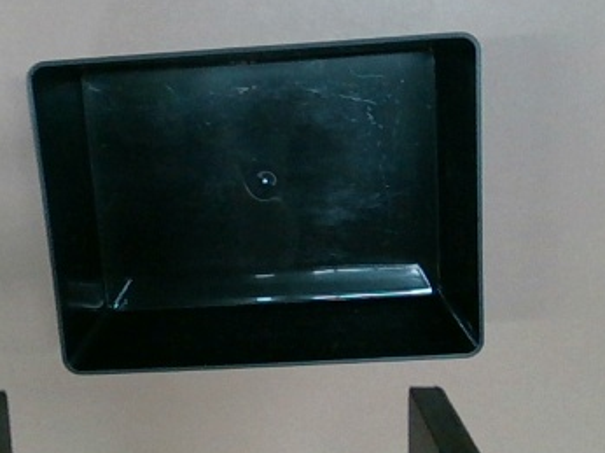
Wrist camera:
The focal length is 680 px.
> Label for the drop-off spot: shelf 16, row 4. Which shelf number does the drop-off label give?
Shelf 16
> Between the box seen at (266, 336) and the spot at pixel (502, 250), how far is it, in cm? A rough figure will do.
approximately 22 centimeters
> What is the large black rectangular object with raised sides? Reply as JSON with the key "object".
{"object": "tray"}
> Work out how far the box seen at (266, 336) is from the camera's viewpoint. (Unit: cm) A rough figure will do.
approximately 57 centimeters
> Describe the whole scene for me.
A black plastic tray with raised sides sits on a plain, pale pinkish surface. It is empty, with light scuffs and shiny reflections on its inside. Dark gripper fingers poke in at the bottom of the view.
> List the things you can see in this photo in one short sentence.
I can see an empty black tray on a plain pale surface and the dark tips of a gripper at the bottom edge.
